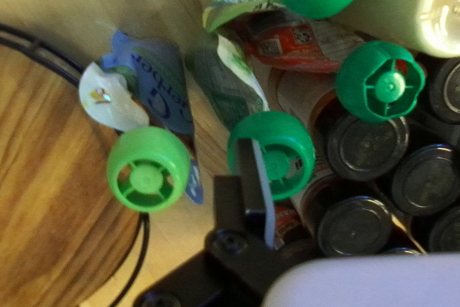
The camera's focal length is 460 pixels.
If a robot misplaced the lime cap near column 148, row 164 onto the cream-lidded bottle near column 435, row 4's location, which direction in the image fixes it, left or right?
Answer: left
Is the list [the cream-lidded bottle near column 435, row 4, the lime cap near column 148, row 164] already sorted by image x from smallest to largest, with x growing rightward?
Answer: no
